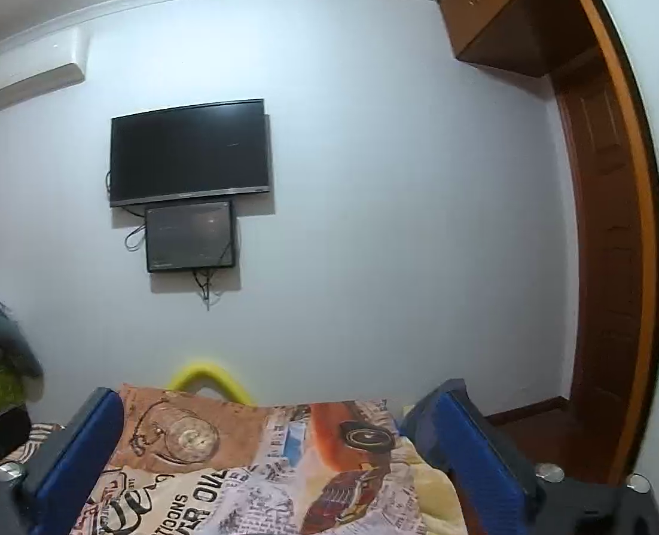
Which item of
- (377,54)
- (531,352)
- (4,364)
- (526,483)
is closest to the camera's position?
(526,483)

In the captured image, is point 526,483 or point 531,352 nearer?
point 526,483

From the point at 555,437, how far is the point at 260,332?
5.502 ft

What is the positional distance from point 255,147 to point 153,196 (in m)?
0.487

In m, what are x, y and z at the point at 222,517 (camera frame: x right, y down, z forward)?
(-0.151, 0.383, 0.453)

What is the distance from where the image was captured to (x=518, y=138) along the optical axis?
181.4cm

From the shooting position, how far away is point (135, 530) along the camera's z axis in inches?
15.30

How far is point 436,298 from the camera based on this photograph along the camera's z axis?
68.13 inches

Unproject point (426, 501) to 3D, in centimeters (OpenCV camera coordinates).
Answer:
(19.6, 42.2, 56.8)

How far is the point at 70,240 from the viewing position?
1.442 meters

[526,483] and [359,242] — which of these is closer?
[526,483]

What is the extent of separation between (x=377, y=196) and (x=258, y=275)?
0.646 meters

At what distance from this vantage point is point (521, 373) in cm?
184.0

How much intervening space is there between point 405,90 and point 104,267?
66.91 inches

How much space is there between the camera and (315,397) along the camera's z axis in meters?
1.641

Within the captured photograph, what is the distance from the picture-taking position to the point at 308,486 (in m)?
0.571

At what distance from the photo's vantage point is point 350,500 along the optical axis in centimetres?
54.3

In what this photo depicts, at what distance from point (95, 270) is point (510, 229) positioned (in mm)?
2082

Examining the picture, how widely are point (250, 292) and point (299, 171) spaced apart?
1.903 ft

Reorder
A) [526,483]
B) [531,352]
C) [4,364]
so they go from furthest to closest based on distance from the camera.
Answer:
[531,352] > [4,364] > [526,483]

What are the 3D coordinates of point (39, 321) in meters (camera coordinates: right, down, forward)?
(-1.425, 0.252, 1.407)

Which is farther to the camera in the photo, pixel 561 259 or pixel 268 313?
pixel 561 259

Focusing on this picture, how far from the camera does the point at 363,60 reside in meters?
1.663
